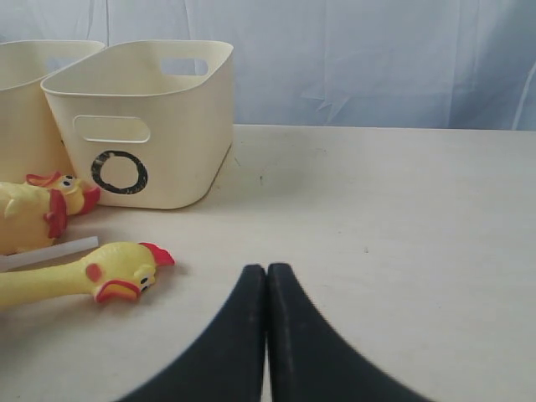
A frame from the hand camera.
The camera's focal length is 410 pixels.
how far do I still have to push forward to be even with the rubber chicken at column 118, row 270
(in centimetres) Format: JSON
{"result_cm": 20.2}

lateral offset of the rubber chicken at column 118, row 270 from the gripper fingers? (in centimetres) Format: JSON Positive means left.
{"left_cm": 12.2}

